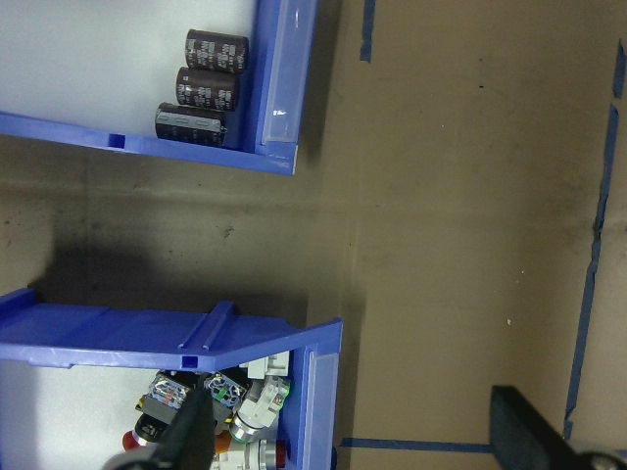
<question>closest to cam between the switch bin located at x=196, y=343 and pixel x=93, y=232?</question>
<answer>The switch bin located at x=196, y=343.</answer>
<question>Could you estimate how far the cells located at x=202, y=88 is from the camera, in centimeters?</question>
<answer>36.8 centimeters.</answer>
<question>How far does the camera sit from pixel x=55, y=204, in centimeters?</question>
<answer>41.8 centimeters.</answer>
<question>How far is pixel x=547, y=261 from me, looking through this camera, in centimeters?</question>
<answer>43.5 centimeters.</answer>
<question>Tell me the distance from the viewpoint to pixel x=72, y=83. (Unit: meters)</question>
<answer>0.396 meters.</answer>
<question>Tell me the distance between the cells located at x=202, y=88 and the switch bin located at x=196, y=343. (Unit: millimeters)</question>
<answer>202 millimeters.</answer>
